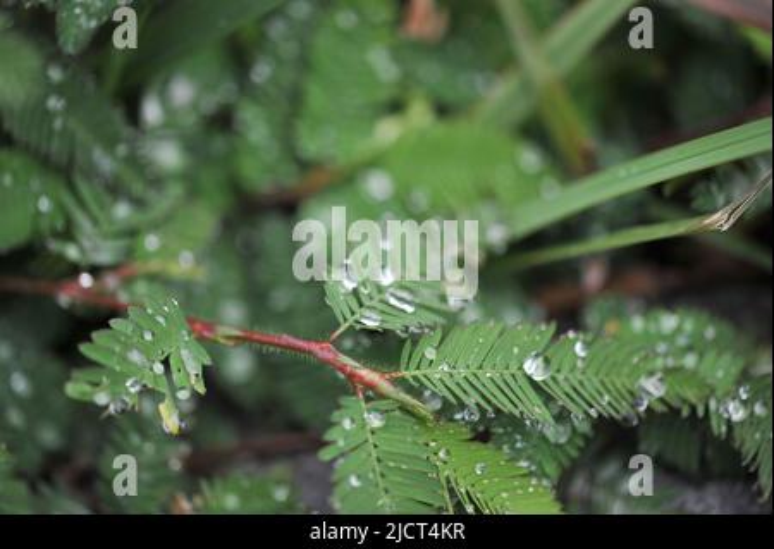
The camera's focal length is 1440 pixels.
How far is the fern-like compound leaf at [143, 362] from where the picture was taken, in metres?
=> The depth is 0.208 meters.
